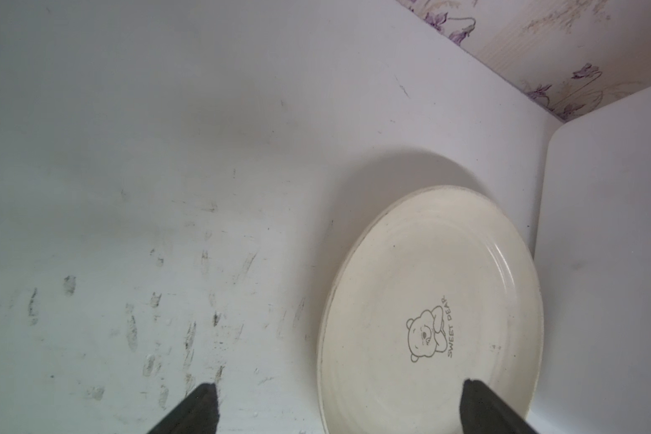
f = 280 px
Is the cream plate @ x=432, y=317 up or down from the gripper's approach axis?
You'd move down.
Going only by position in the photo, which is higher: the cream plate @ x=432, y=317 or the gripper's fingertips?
The cream plate @ x=432, y=317 is higher in the photo.
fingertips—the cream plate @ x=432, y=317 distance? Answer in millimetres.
That's about 138 millimetres.
